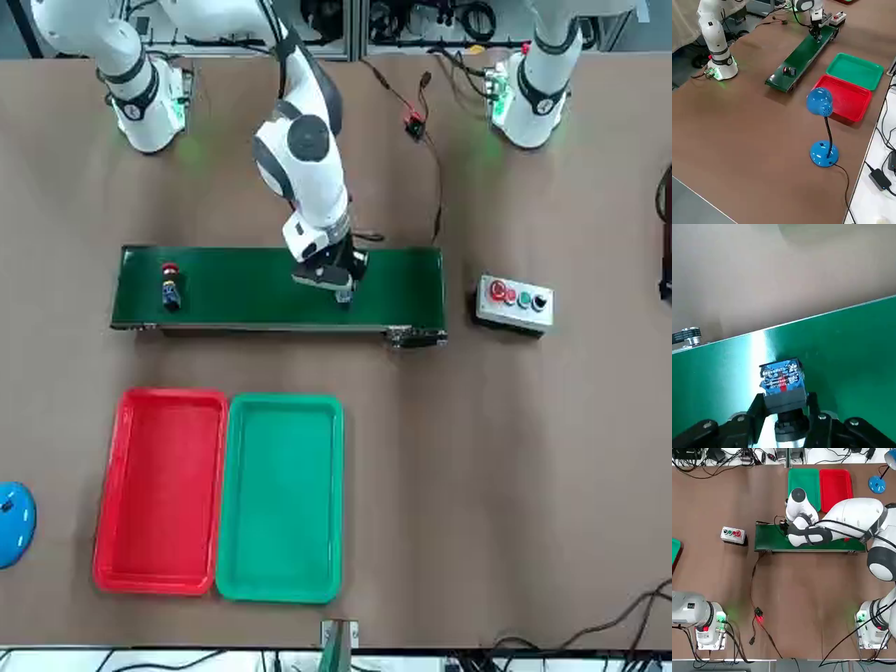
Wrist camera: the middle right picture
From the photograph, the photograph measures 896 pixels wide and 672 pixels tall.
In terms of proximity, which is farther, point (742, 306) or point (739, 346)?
point (742, 306)

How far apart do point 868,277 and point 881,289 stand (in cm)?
2.3

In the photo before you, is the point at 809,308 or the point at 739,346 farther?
the point at 809,308

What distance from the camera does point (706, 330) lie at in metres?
0.278

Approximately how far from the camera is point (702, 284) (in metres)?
0.275

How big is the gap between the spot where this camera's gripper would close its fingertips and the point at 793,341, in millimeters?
52

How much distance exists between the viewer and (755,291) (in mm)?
254

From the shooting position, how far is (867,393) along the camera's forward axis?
0.517ft

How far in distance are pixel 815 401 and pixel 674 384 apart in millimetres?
163

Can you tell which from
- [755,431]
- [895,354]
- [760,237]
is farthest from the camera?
[760,237]

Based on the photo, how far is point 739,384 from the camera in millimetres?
188

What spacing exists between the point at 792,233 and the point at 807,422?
0.223 meters

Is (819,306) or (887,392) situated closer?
(887,392)

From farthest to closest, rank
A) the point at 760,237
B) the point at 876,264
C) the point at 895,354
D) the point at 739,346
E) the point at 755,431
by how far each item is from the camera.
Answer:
the point at 760,237, the point at 876,264, the point at 739,346, the point at 895,354, the point at 755,431

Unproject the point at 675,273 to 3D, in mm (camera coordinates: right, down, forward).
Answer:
(-164, -94, 285)

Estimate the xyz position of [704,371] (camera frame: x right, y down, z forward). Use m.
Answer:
(-0.083, 0.038, 0.197)

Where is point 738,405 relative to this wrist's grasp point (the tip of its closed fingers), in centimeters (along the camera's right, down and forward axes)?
(-5.0, 1.6, 3.4)

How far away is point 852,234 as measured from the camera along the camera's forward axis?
21.6cm

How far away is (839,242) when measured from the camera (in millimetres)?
221

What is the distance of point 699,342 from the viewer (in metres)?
0.242

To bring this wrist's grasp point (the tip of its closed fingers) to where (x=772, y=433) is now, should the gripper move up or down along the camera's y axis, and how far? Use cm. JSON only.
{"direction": "down", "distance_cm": 4.2}

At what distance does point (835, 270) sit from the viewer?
0.225 m

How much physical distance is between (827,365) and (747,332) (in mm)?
138

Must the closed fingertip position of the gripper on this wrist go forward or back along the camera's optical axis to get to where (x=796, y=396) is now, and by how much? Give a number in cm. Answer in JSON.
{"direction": "back", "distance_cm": 2.3}

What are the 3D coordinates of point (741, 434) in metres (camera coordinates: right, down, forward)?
(-0.020, 0.047, 0.087)

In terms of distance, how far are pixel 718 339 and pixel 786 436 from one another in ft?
0.625

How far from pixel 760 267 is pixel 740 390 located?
0.531ft
